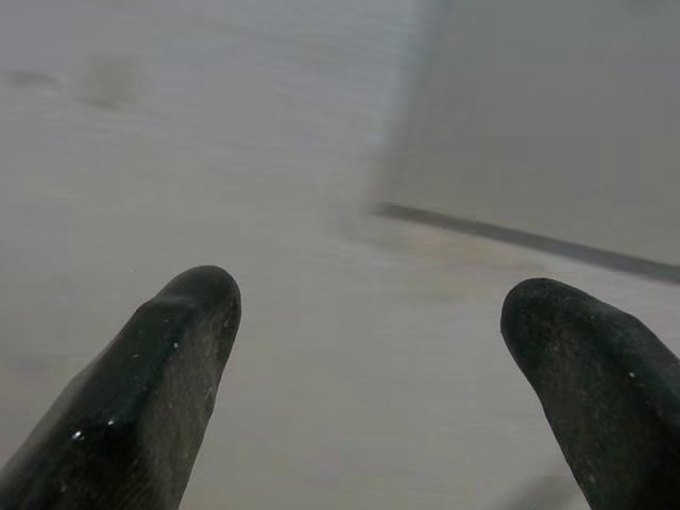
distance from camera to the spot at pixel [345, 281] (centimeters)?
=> roughly 26.6 cm
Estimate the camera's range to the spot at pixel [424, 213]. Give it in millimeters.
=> roughly 245 mm
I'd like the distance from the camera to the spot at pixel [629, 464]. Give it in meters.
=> roughly 0.063 m
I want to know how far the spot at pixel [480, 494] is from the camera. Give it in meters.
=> roughly 0.331 m
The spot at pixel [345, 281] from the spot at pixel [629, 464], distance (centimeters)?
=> roughly 20.7 cm
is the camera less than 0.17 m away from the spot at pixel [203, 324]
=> yes
